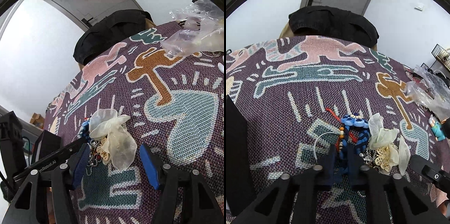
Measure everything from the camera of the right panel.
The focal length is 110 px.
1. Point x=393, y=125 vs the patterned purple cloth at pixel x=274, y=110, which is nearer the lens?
The closer one is the patterned purple cloth at pixel x=274, y=110.
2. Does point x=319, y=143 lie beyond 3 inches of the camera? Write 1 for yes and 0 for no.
1
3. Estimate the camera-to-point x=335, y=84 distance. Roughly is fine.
Approximately 8 inches.
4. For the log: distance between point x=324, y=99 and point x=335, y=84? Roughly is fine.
It's about 2 inches.
